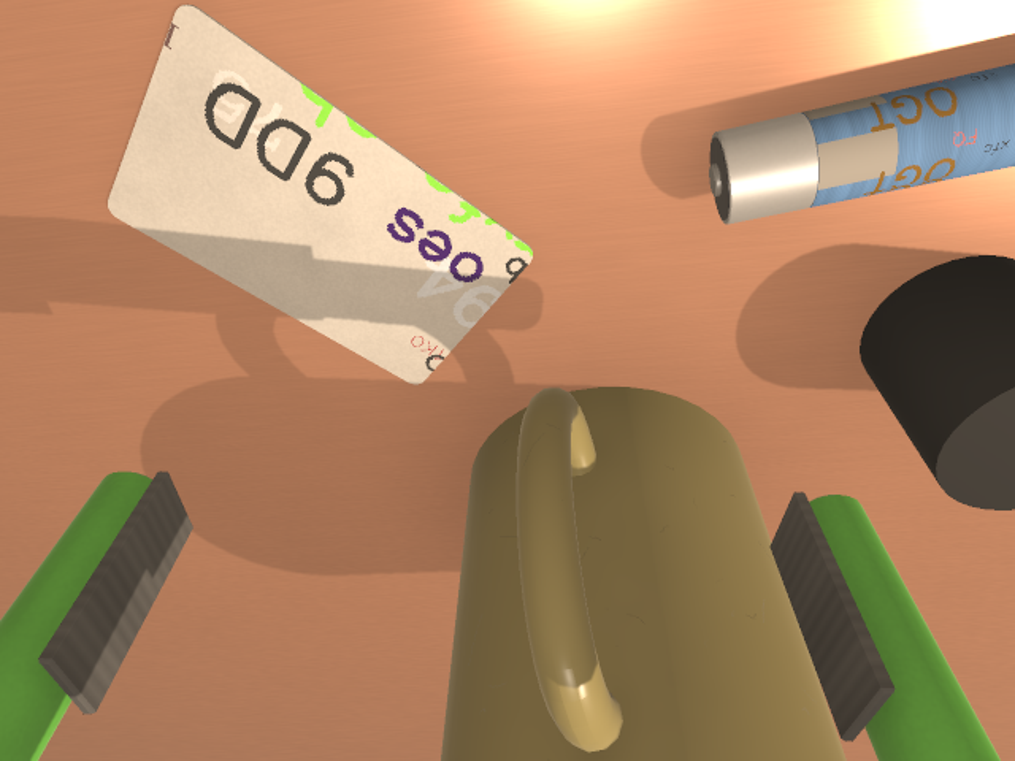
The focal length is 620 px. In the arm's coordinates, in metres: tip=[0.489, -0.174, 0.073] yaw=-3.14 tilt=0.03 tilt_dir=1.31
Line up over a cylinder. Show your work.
Cylinder: at (952, 373)
Going straight down, the gripper lands at: (497, 308)
Gap right in the image ≈ 0.096 m
Gap up in the image ≈ 0.009 m, ignoring height (the point only appears below the landing spot because of the viewpoint)
Image right, in the arm's axes = (cos(yaw), sin(yaw)) = (cos(-3.14), sin(-3.14)) = (-1.000, -0.002)
Image up, in the arm's axes = (-sin(yaw), cos(yaw)) = (0.002, -1.000)
Move = gap right × image right + gap up × image up = 0.096 × (-1.000, -0.002) + 0.009 × (0.002, -1.000) = (-0.096, -0.009) m
Target = tip + move = (0.489, -0.174) + (-0.096, -0.009) = (0.393, -0.183) m
Distance to move = √((-0.096)² + (-0.009)²) = 0.096 m
Lined up before moving (within 0.02 m)? 0.096 ≥ 0.02, so no
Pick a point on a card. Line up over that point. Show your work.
Card: at (306, 205)
Going straight down, the gripper lands at: (497, 308)
Gap right in the image ≈ -0.044 m
Gap up in the image ≈ 0.027 m
Image right, in the arm's axes = (cos(yaw), sin(yaw)) = (cos(-3.14), sin(-3.14)) = (-1.000, -0.002)
Image up, in the arm's axes = (-sin(yaw), cos(yaw)) = (0.002, -1.000)
Move = gap right × image right + gap up × image up = -0.044 × (-1.000, -0.002) + 0.027 × (0.002, -1.000) = (0.044, -0.027) m
Target = tip + move = (0.489, -0.174) + (0.044, -0.027) = (0.533, -0.201) m
Distance to move = √(0.044² + (-0.027)²) = 0.052 m
Lined up before moving (within 0.02 m)? 0.052 ≥ 0.02, so no
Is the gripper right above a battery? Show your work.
Battery: at (866, 146)
Going straight down, the gripper lands at: (497, 308)
Gap right in the image ≈ 0.067 m
Gap up in the image ≈ 0.050 m
Image right, in the arm's axes = (cos(yaw), sin(yaw)) = (cos(-3.14), sin(-3.14)) = (-1.000, -0.002)
Image up, in the arm's axes = (-sin(yaw), cos(yaw)) = (0.002, -1.000)
Move = gap right × image right + gap up × image up = 0.067 × (-1.000, -0.002) + 0.050 × (0.002, -1.000) = (-0.067, -0.050) m
Target = tip + move = (0.489, -0.174) + (-0.067, -0.050) = (0.422, -0.224) m
Distance to move = √((-0.067)² + (-0.050)²) = 0.084 m
Lined up (within 0.02 m)? 0.084 ≥ 0.02, so no
